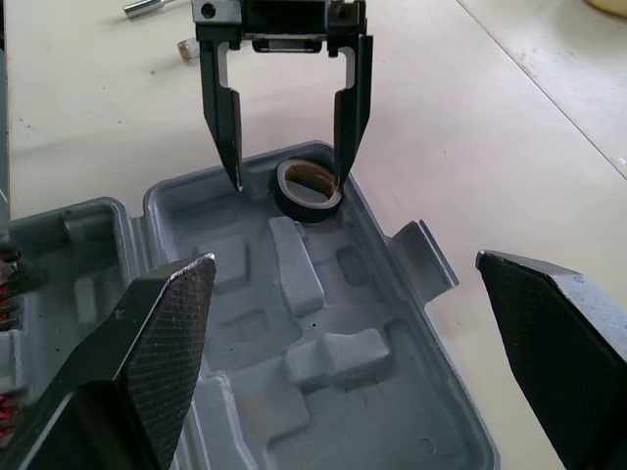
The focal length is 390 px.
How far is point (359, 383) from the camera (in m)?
0.187
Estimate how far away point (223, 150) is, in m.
0.197
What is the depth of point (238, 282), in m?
0.211
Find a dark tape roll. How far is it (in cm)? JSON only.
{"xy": [295, 173], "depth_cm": 23.9}
